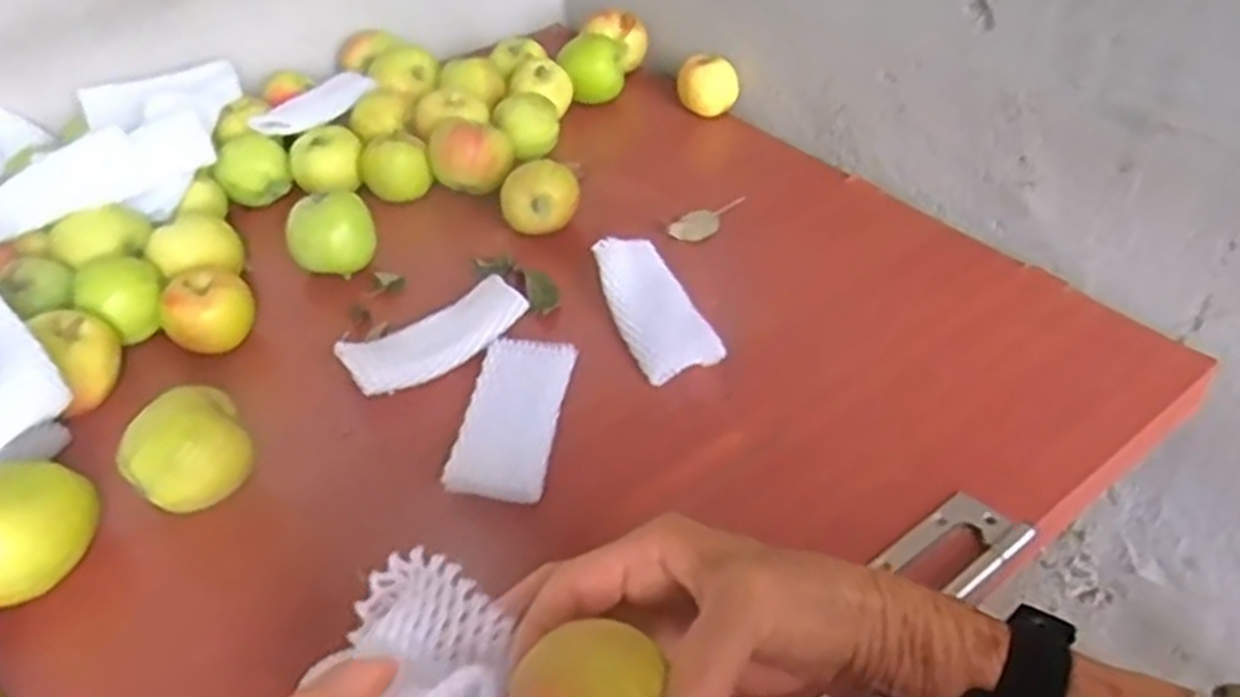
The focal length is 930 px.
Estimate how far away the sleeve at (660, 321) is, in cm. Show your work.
Endpoints: (600, 239), (691, 368)
Real size: about 10.7 cm
Size in the image = sqrt((691 - 600)^2 + (368 - 239)^2) = 158 px
Depth = focal length * real size / size in the image = 930 * 10.7 / 158 = 63.0 cm
